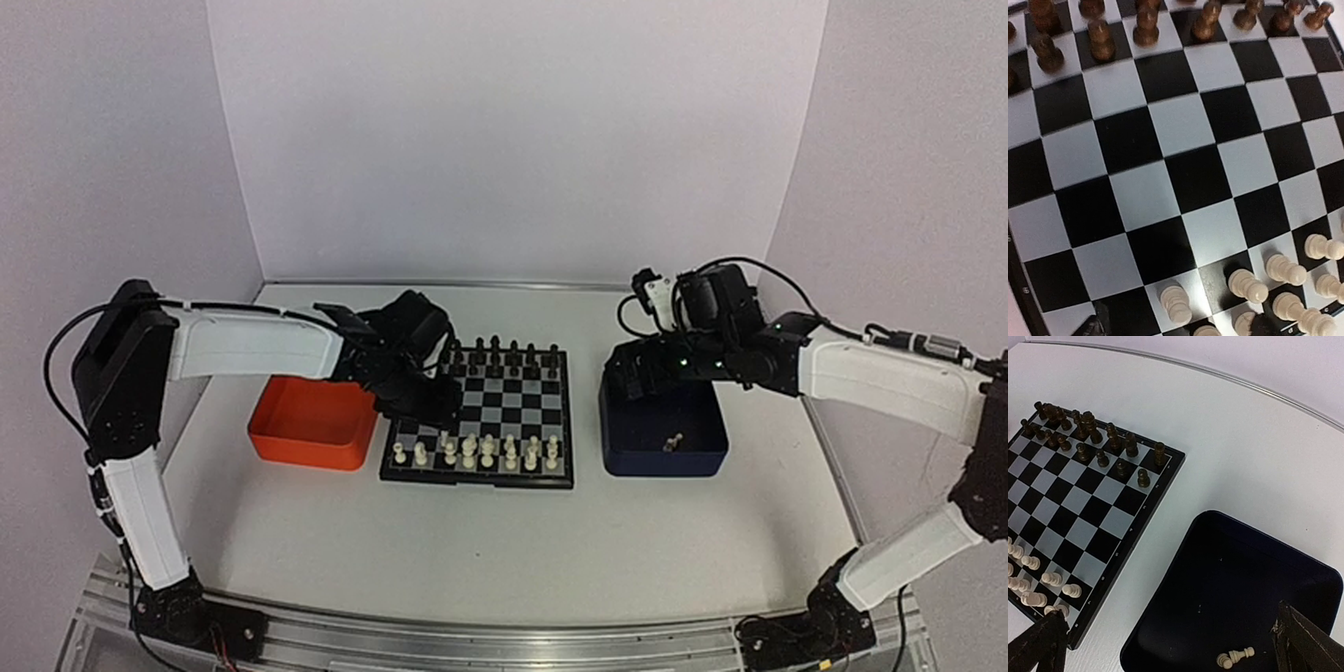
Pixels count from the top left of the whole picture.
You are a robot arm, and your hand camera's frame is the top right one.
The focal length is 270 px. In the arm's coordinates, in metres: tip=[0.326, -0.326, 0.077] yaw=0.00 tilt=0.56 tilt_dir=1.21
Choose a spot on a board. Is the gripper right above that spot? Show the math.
Board: pixel (1194, 177)
Spot straight below the gripper: (1157, 291)
Error right in the image ≈ 0.021 m
Error up in the image ≈ 0.063 m
Image right, in the arm's axes = (cos(yaw), sin(yaw)) = (cos(0.00), sin(0.00)) = (1.000, 0.000)
Image up, in the arm's axes = (-sin(yaw), cos(yaw)) = (0.000, 1.000)
Move = error right × image right + error up × image up = 0.021 × (1.000, 0.000) + 0.063 × (0.000, 1.000) = (0.021, 0.063) m
Goal = tip + move = (0.326, -0.326) + (0.021, 0.063) = (0.347, -0.263) m
Length of the move = √(0.021² + 0.063²) = 0.066 m
Lined up (within 0.02 m)? 0.066 ≥ 0.02, so no
